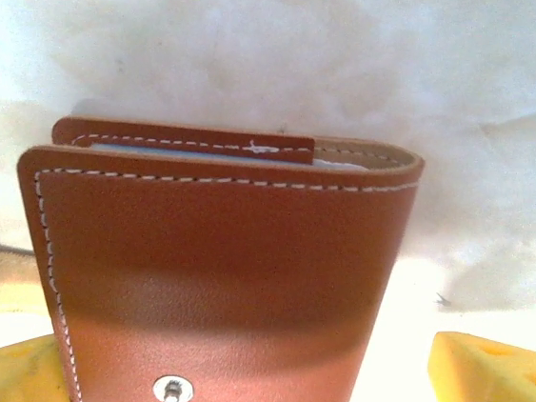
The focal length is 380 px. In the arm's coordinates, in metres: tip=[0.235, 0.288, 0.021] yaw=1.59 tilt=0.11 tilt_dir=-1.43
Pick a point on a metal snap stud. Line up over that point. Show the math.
Metal snap stud: at (172, 391)
Going straight down, the gripper lands at: (255, 350)
Error right in the image ≈ -0.016 m
Error up in the image ≈ 0.002 m
Image right, in the arm's axes = (cos(yaw), sin(yaw)) = (cos(1.59), sin(1.59)) = (-0.019, 1.000)
Image up, in the arm's axes = (-sin(yaw), cos(yaw)) = (-1.000, -0.019)
Move = error right × image right + error up × image up = -0.016 × (-0.019, 1.000) + 0.002 × (-1.000, -0.019) = (-0.002, -0.016) m
New position = tip + move = (0.235, 0.288) + (-0.002, -0.016) = (0.233, 0.272) m
Distance to move = √((-0.002)² + (-0.016)²) = 0.016 m
Lined up before the move (within 0.02 m)? 0.016 < 0.02, so yes
